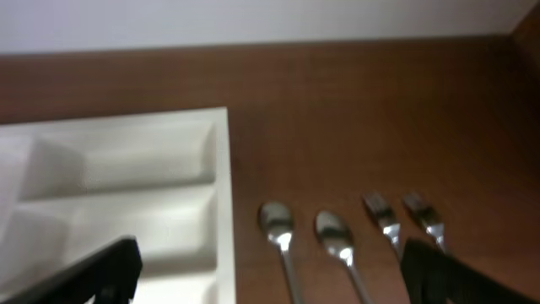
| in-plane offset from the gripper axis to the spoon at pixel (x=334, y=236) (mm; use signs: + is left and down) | -85, 175 |
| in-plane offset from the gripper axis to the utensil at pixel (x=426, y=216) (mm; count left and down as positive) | -211, 159 |
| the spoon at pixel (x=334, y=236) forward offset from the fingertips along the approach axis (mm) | 204 |
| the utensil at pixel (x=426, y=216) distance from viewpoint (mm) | 363 |
